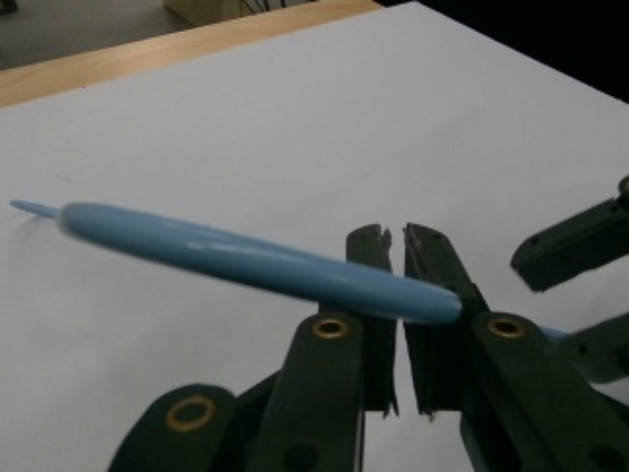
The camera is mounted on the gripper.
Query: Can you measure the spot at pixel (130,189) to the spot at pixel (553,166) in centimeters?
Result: Around 30.3 centimeters
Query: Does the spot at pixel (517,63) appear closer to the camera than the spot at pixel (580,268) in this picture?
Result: No
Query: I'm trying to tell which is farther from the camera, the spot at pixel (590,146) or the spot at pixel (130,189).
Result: The spot at pixel (590,146)
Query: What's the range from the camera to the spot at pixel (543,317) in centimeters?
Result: Around 22.4 centimeters
